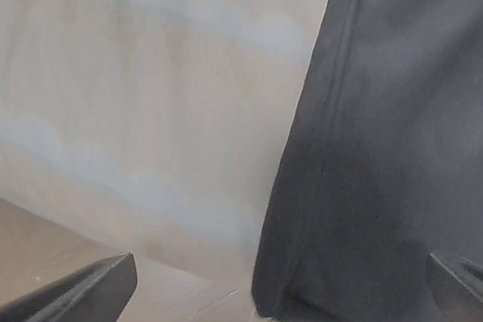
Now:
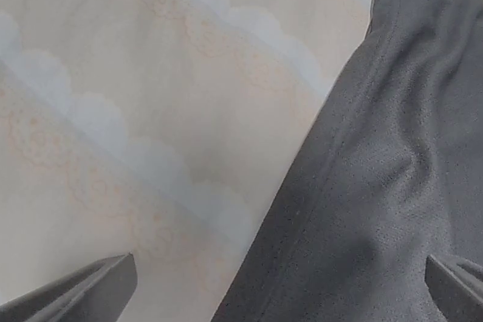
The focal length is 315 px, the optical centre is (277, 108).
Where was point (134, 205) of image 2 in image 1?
out of view
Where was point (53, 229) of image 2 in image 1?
out of view
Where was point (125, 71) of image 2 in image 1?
out of view
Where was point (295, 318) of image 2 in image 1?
out of view
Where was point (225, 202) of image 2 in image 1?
out of view
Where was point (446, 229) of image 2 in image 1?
out of view
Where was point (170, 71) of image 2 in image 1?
out of view
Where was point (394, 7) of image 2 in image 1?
out of view
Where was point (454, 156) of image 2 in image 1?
out of view
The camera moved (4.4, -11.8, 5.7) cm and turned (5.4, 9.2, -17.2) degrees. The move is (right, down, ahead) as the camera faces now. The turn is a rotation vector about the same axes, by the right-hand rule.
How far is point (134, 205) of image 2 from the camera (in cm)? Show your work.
In image 1: out of view, so can't triangulate
Depth by eye ≈ 10.2 cm
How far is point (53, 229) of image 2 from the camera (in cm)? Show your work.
In image 1: out of view, so can't triangulate
Depth by eye ≈ 8.8 cm
